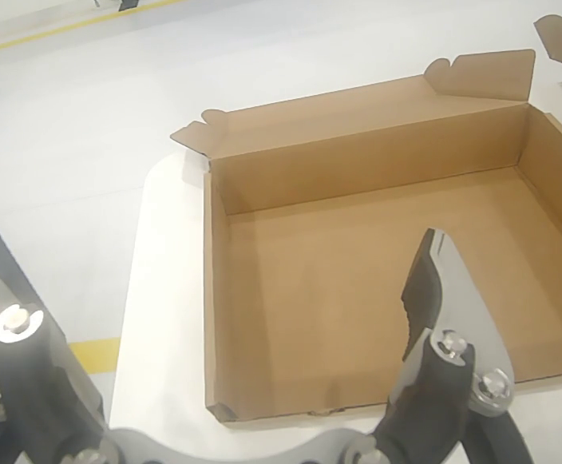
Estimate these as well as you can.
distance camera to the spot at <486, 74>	44.3 cm.
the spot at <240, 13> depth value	235.2 cm.
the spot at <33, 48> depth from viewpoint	255.6 cm.
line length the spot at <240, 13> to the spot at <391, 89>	218.2 cm.
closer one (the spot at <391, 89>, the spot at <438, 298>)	The spot at <438, 298>.
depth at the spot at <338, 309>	33.4 cm.
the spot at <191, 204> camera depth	42.8 cm.
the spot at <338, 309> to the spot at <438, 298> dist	23.6 cm.
